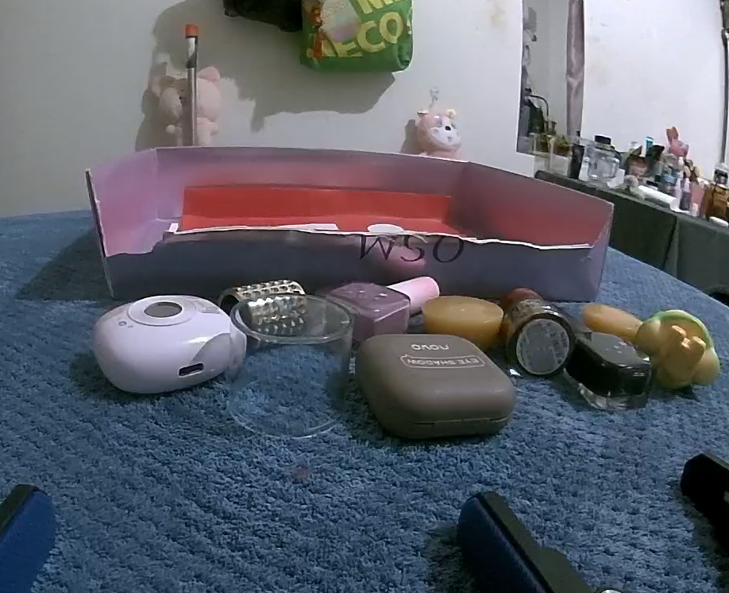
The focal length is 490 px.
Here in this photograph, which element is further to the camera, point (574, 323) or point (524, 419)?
point (574, 323)

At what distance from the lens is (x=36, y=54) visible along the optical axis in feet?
3.574

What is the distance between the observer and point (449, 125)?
57.08 inches

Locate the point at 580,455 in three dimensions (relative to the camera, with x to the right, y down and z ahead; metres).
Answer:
(0.076, 0.050, 0.149)

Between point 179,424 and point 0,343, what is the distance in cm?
10.7

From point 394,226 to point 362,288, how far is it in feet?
0.749

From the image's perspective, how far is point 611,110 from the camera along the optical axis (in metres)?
1.682

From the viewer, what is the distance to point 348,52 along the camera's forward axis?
4.065 feet

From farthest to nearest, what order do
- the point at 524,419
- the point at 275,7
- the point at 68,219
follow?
the point at 275,7 → the point at 68,219 → the point at 524,419

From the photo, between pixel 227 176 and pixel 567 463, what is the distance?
1.238 ft

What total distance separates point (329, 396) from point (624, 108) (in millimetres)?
2052

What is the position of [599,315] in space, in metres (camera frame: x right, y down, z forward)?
(0.126, 0.007, 0.240)

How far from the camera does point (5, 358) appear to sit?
158 mm

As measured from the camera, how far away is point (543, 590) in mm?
72

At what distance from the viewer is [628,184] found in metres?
1.522

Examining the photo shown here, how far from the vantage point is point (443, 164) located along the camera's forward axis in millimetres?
486

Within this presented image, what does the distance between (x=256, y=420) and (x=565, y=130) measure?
183.5 centimetres

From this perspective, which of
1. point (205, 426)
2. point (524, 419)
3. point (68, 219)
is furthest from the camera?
point (68, 219)

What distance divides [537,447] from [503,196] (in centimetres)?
32.0

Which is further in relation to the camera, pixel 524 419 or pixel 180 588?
pixel 524 419

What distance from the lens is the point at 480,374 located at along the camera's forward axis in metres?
0.157

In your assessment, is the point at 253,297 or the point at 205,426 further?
the point at 253,297

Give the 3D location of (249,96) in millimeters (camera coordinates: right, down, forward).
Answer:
(-309, -595, 1334)
